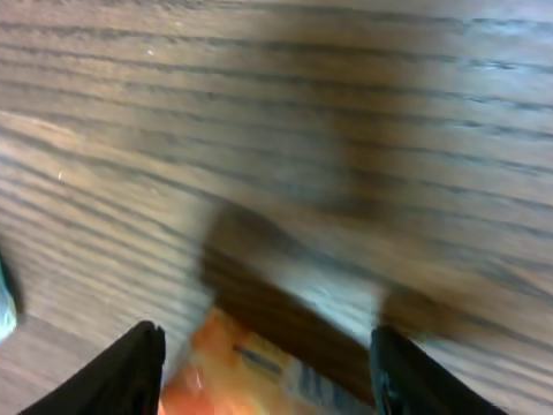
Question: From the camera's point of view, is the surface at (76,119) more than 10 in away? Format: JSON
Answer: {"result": false}

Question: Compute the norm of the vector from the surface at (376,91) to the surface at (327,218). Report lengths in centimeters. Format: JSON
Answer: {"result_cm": 3.3}

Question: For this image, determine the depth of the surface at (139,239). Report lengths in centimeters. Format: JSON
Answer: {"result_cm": 11.4}

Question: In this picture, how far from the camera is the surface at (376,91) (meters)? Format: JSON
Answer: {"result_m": 0.085}

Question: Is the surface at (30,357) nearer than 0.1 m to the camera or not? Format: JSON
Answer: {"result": false}

